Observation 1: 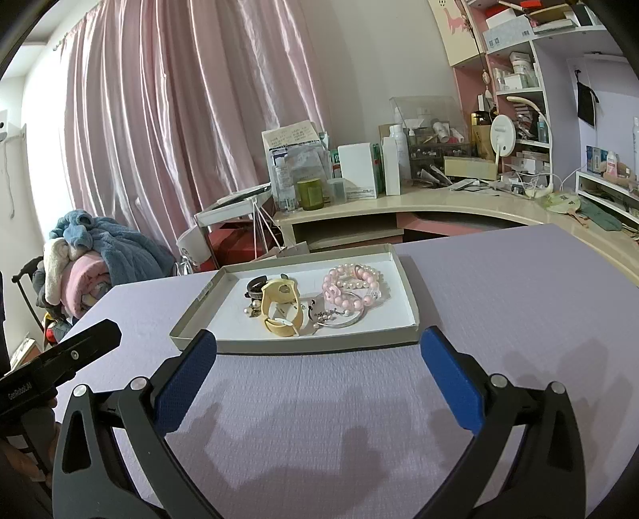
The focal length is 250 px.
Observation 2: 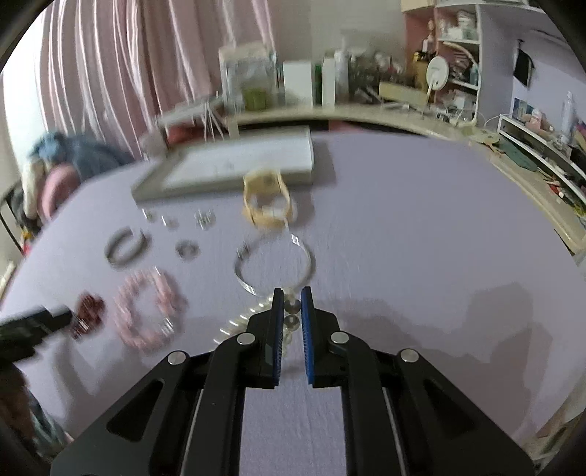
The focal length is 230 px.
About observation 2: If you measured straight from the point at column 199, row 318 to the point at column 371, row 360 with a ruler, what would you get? Approx. 0.151 meters
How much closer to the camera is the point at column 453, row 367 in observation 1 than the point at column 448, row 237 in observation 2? 0.133 meters
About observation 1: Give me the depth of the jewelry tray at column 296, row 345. Approx. 0.234 meters
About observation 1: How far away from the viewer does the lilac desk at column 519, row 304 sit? Approx. 0.224 meters
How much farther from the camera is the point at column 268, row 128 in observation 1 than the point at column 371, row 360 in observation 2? 0.907 meters
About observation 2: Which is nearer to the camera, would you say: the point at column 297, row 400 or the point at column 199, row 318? The point at column 297, row 400
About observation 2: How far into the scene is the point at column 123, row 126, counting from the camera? Approx. 0.881 meters
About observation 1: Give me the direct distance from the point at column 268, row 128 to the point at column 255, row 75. Approx. 0.277 meters
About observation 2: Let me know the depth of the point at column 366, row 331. Approx. 0.151 meters
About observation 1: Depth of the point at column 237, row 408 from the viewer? Approx. 0.192 meters
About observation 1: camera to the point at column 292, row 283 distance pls Approx. 0.312 meters
